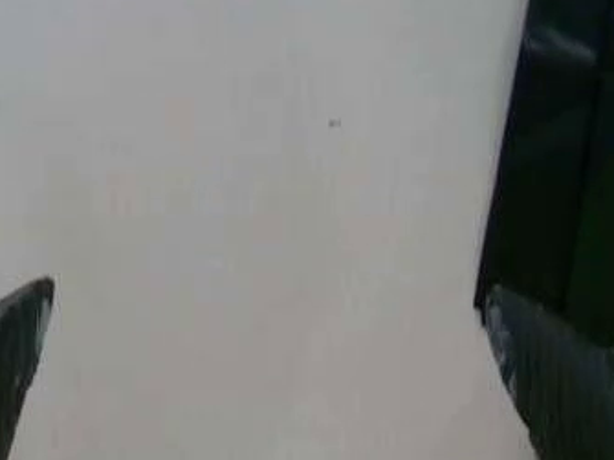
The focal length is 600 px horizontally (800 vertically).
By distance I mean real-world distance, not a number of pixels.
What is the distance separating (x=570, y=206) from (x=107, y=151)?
282 mm

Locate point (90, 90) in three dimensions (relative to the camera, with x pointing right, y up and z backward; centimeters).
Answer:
(-14.3, 6.9, -38.2)

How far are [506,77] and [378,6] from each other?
8.2 cm

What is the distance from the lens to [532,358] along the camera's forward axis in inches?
4.67

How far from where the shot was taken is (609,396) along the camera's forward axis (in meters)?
0.101

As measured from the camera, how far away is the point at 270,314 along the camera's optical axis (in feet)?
1.282

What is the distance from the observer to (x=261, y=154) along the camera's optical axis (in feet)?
1.262

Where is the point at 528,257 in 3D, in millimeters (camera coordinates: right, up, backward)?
(129, -13, -374)

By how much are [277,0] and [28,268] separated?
0.701 feet

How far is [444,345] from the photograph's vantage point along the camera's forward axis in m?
0.391

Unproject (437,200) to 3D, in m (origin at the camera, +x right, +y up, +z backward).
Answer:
(0.078, 0.012, -0.386)

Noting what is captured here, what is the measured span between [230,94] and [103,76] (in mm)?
84

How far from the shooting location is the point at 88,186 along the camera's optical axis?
386mm

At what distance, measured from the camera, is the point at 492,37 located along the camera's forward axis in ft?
1.245

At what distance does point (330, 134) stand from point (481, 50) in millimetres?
94

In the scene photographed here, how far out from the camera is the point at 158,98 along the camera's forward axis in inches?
15.06

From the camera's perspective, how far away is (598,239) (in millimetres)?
359

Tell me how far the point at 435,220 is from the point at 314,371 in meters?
0.104
